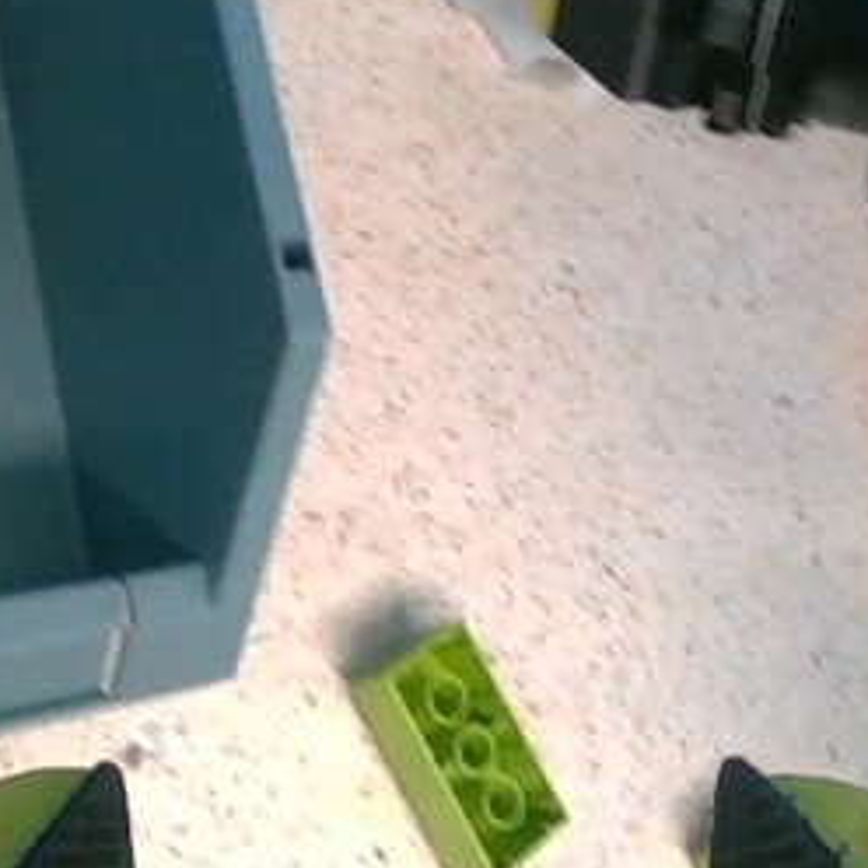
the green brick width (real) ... 3.7 cm.
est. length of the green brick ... 6.4 cm.
